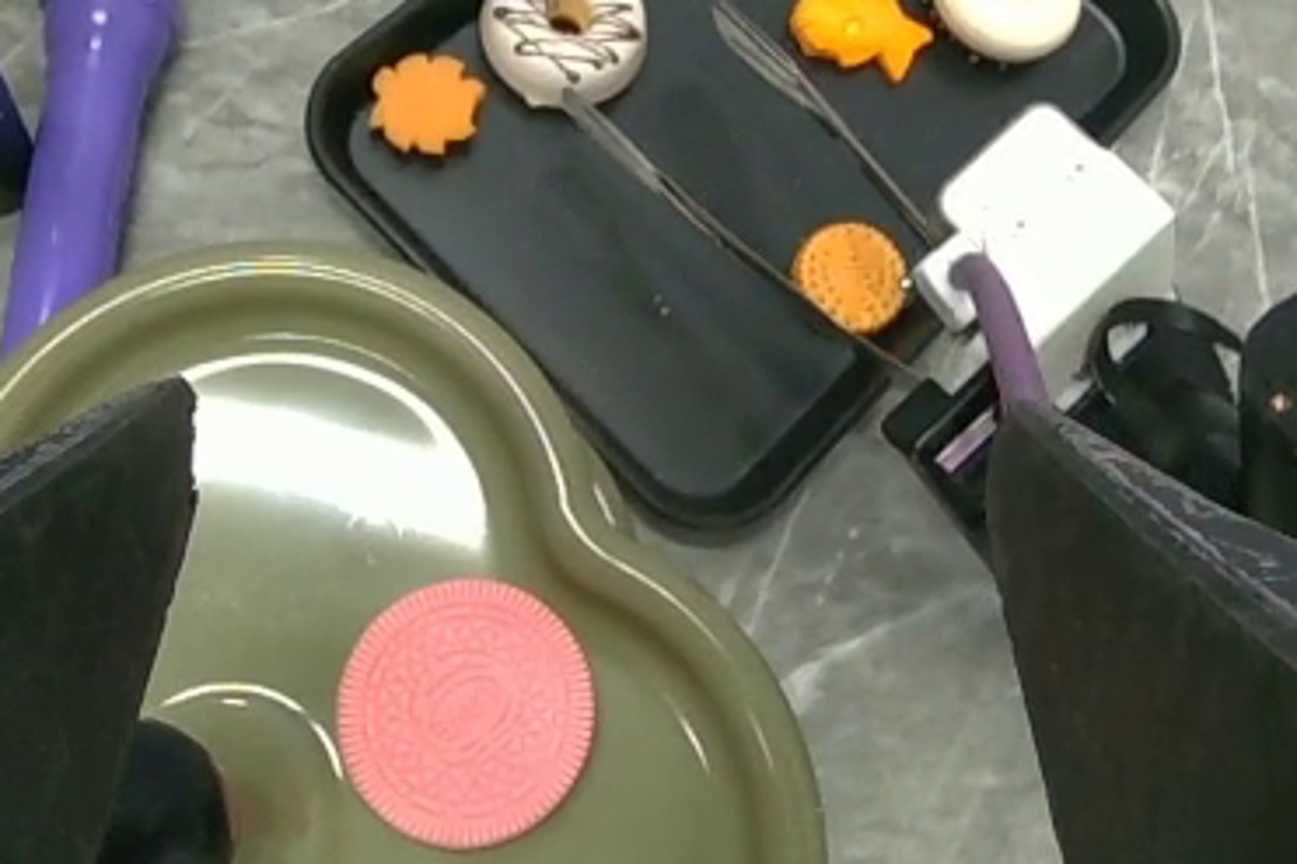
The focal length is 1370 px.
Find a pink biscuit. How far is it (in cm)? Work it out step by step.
Location: (466, 711)
Edges: (468, 578), (468, 848)
Apparent size = 848 - 578 = 270 px
Real size ≈ 4.5 cm
Distance = focal length * real size / apparent size = 1370 * 4.5 / 270 = 22.8 cm
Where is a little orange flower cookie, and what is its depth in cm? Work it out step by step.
Location: (428, 99)
Edges: (372, 104), (480, 104)
Apparent size = 480 - 372 = 108 px
Real size ≈ 4.2 cm
Distance = focal length * real size / apparent size = 1370 * 4.2 / 108 = 53.3 cm
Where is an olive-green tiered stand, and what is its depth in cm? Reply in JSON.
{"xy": [648, 606], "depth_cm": 24.2}
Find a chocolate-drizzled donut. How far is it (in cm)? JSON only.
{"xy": [568, 33], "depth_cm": 55.2}
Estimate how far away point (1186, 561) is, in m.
0.10
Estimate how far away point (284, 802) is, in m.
0.23
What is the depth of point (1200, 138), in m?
0.63
